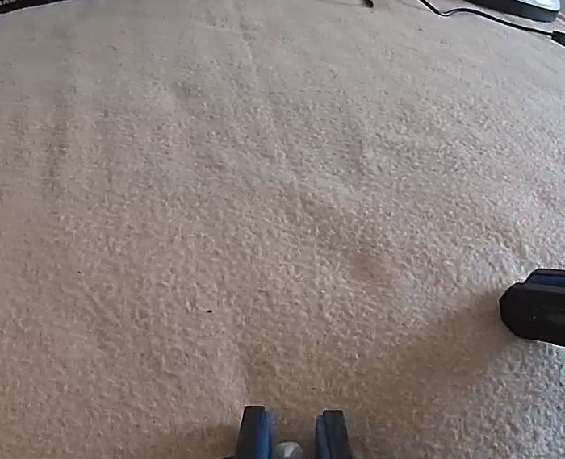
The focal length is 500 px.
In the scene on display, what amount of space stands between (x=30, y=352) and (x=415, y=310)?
0.12 metres

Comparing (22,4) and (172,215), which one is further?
(22,4)

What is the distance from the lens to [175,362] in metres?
0.13

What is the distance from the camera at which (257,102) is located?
0.23 m

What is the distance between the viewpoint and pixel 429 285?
0.530ft

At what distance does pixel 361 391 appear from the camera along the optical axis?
131mm

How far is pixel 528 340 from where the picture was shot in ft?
0.49

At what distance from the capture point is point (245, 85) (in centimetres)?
24.4

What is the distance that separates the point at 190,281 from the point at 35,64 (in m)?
0.19

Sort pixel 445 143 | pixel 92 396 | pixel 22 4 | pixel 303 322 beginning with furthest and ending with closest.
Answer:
pixel 22 4
pixel 445 143
pixel 303 322
pixel 92 396

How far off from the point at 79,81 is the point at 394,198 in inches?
6.62

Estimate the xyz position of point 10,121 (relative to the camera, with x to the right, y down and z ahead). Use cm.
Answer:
(-12.8, -5.5, 20.8)

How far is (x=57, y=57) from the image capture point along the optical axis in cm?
25.7

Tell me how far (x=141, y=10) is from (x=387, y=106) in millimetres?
189

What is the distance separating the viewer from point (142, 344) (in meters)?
0.13

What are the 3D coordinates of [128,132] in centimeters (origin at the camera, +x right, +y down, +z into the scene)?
(-6.6, -4.3, 20.5)

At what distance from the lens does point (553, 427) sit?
0.13 m

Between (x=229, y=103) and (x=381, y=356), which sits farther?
(x=229, y=103)

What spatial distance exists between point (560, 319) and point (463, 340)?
3.2 cm

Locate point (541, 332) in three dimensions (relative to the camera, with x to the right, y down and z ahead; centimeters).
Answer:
(8.2, 3.1, 14.0)

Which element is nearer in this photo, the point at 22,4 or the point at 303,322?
the point at 303,322

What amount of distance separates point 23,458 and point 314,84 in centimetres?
21.7

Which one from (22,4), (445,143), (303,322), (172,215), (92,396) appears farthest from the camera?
(22,4)
